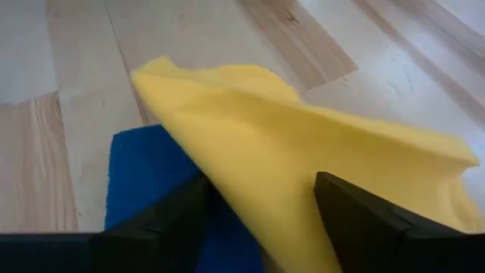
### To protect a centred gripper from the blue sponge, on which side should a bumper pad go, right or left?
left

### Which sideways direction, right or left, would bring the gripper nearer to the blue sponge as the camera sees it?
left

